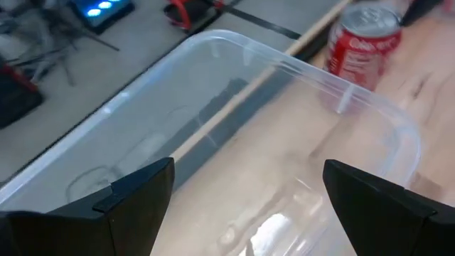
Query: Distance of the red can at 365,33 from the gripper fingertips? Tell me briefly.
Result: 186 millimeters in a straight line.
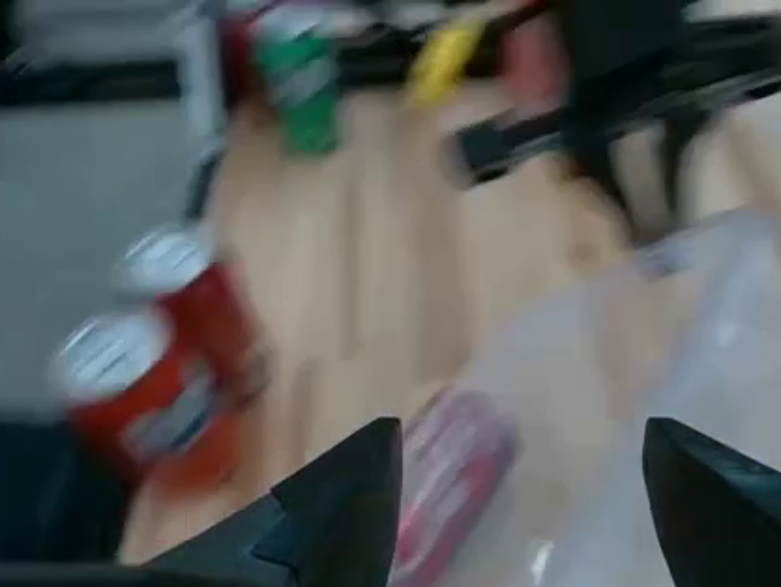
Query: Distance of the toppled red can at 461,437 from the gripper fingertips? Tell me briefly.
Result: 304 millimeters in a straight line.
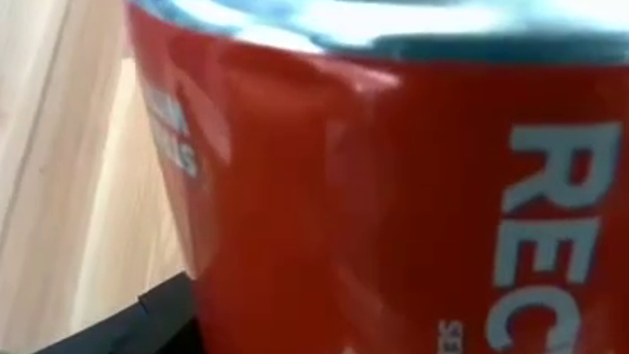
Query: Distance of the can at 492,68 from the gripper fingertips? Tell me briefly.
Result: 71 millimeters in a straight line.
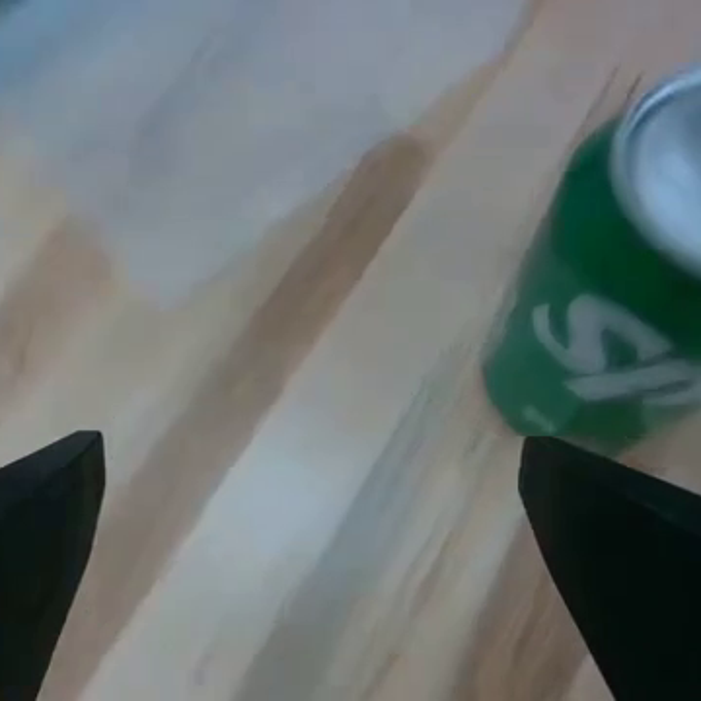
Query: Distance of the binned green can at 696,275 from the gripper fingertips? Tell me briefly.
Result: 80 millimeters in a straight line.
